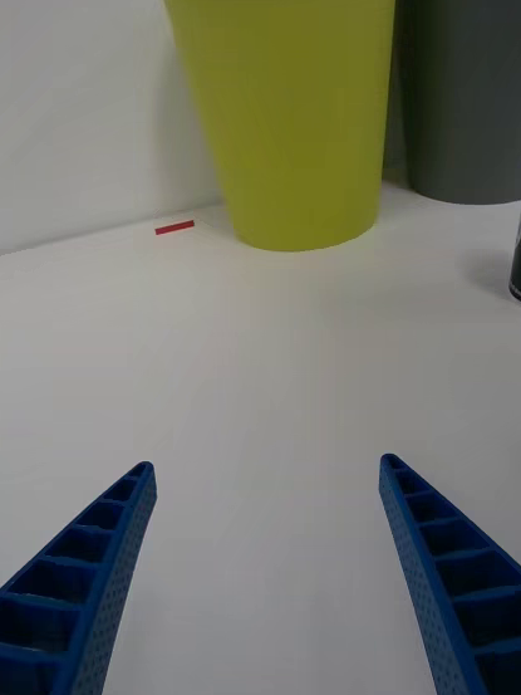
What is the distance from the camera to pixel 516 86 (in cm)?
41.8

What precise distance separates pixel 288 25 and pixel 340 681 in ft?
1.273

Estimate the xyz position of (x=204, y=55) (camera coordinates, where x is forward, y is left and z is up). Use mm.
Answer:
(377, 44, 227)

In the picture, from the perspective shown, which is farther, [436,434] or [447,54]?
[447,54]

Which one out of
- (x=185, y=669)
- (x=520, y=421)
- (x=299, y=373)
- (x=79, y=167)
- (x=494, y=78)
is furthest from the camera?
(x=79, y=167)

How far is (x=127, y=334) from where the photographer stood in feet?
1.347

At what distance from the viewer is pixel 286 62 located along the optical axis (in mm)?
361

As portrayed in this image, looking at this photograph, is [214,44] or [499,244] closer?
[214,44]

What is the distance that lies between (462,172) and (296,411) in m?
0.332

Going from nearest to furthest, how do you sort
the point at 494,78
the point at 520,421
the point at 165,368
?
the point at 520,421, the point at 165,368, the point at 494,78

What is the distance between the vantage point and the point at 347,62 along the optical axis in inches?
14.53

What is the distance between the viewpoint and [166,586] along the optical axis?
228 millimetres

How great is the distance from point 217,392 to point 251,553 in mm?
124

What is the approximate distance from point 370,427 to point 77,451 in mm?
182

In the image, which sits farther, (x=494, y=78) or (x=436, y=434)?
(x=494, y=78)

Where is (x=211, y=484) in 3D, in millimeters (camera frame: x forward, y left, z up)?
(273, 27, -75)

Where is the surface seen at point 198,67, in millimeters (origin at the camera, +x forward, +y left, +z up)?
(389, 50, 225)

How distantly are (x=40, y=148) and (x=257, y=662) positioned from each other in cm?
52.9

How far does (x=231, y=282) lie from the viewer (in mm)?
453

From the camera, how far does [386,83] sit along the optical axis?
42.0cm

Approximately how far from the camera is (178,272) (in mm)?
482

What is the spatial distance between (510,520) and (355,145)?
12.74 inches

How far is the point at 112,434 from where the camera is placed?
32.0 centimetres
